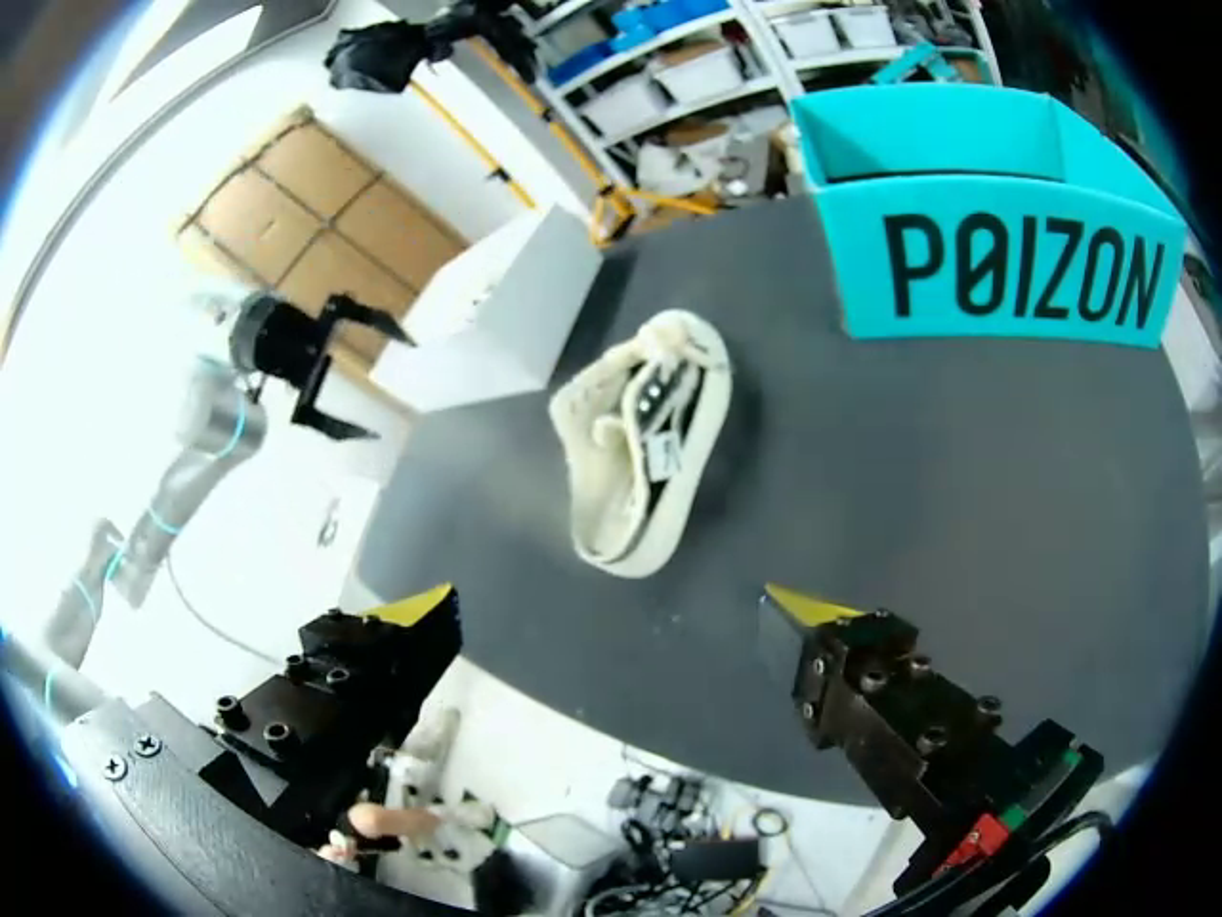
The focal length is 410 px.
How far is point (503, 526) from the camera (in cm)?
45.7
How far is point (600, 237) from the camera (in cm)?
216.0
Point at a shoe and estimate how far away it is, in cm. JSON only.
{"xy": [638, 419], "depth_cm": 29.4}
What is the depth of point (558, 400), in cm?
33.3
